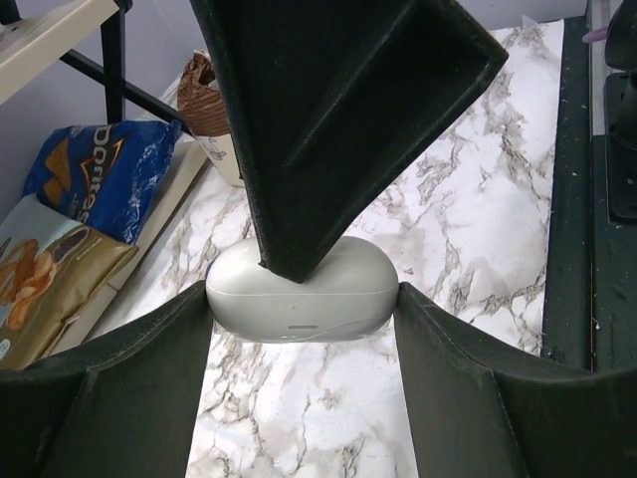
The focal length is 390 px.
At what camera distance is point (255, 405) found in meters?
0.321

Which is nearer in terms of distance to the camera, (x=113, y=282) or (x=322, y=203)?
(x=322, y=203)

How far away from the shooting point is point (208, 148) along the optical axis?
1.508 feet

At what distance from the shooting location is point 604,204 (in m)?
0.331

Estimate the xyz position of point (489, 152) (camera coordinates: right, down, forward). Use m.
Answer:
(0.177, -0.095, 0.408)

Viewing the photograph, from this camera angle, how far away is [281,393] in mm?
320

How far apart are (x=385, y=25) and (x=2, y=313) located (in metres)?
0.528

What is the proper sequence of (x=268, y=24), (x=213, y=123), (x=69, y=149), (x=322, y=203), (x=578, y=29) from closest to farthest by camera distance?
1. (x=268, y=24)
2. (x=322, y=203)
3. (x=213, y=123)
4. (x=578, y=29)
5. (x=69, y=149)

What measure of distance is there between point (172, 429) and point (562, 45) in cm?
58.9

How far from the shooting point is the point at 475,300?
1.035 feet

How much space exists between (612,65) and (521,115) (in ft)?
0.435

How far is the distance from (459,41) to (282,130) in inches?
1.68

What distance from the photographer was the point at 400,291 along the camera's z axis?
137 millimetres

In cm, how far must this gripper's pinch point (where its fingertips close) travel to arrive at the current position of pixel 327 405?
18.7

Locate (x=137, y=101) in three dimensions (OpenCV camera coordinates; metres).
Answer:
(-0.266, -0.207, 0.560)

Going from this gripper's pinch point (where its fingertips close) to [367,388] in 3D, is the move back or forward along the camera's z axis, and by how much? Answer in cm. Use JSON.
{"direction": "forward", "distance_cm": 15.1}

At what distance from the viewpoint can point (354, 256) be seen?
0.130 meters

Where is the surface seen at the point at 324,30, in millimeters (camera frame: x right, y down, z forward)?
(1, -45, 82)

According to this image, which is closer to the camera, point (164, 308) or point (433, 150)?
point (164, 308)

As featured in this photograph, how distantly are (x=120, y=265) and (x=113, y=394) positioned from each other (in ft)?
1.258

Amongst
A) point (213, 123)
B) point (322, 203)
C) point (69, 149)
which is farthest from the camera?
point (69, 149)

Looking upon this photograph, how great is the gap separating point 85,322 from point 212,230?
168mm

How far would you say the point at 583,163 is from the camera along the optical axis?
14.44 inches

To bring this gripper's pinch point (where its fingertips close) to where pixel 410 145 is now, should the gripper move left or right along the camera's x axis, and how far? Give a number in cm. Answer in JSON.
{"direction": "right", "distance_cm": 2.8}

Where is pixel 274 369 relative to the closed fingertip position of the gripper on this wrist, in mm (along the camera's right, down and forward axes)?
(-34, 90, 186)

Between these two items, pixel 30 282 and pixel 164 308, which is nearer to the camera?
pixel 164 308

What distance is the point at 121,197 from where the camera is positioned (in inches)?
18.60
